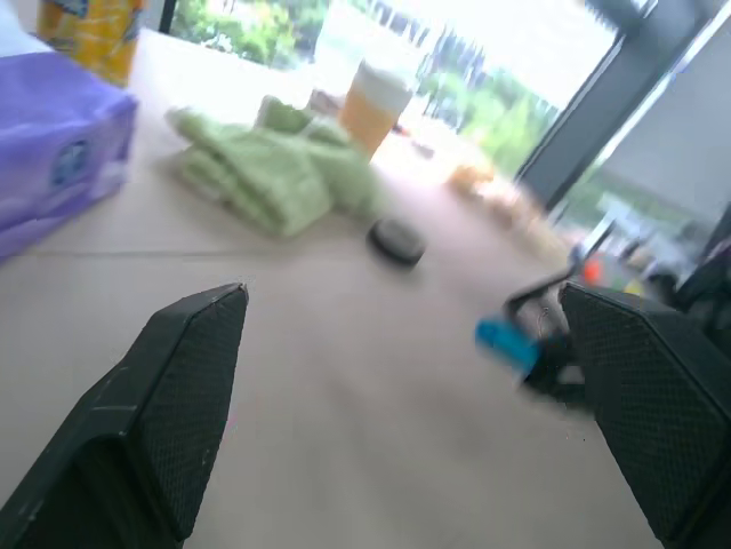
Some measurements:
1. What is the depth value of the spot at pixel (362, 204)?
40.3 centimetres
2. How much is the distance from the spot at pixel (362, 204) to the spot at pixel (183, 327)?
34.1 centimetres
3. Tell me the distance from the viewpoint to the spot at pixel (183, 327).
7.0 centimetres
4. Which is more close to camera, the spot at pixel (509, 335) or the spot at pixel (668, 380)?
The spot at pixel (668, 380)
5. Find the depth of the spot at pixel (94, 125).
20.7 centimetres
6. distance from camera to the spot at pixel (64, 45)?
31.1 centimetres
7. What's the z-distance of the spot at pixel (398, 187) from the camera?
52.3 centimetres
